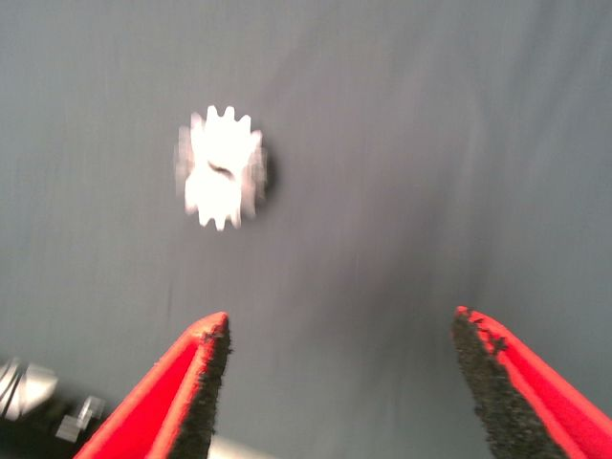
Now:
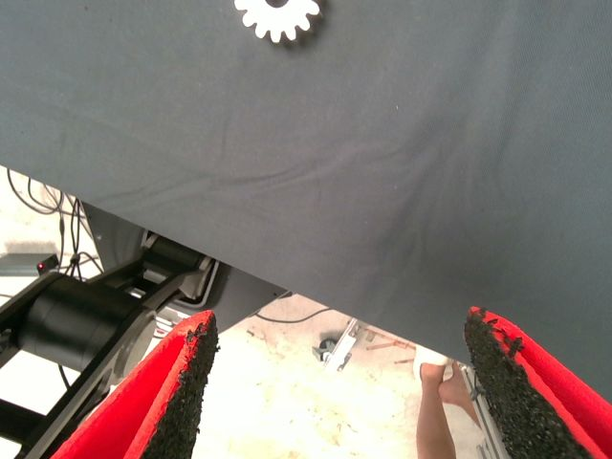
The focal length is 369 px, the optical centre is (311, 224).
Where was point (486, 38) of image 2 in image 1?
[440, 207]
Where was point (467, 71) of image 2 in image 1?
[424, 236]
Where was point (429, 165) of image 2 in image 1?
[394, 327]
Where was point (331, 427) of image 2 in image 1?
out of view
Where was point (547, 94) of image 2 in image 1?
[505, 258]
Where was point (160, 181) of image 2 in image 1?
[101, 344]
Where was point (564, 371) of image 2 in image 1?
on the gripper
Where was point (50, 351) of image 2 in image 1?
out of view
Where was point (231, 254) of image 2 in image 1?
hidden
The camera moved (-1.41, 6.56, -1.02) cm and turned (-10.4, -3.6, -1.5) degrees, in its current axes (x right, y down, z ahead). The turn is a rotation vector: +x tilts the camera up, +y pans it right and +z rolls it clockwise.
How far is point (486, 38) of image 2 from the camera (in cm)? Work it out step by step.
Same point in image 1: (440, 207)
Lens distortion: small
Corrected for the turn = (440, 207) rotated by (10.4, 3.6, 1.5) degrees = (472, 141)
Disparity in y = 141 - 38 = 103 px
Pixels from centre = 141 - 224 = -83 px
Depth = (focal length * move down - pixels from centre * move ahead) / disparity = (369 * 6.56 - (-83) * (-1.02)) / 103 = (2420.64 - 84.66) / 103 = 2335.98 / 103 = 22.7 cm
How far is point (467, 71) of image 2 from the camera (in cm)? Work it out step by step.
Same point in image 1: (424, 236)
Lens distortion: small
Corrected for the turn = (424, 236) rotated by (10.4, 3.6, 1.5) degrees = (452, 172)
Disparity in y = 172 - 71 = 101 px
Pixels from centre = 172 - 224 = -52 px
Depth = (focal length * move down - pixels from centre * move ahead) / disparity = (369 * 6.56 - (-52) * (-1.02)) / 101 = (2420.64 - 53.04) / 101 = 2367.6 / 101 = 23.4 cm
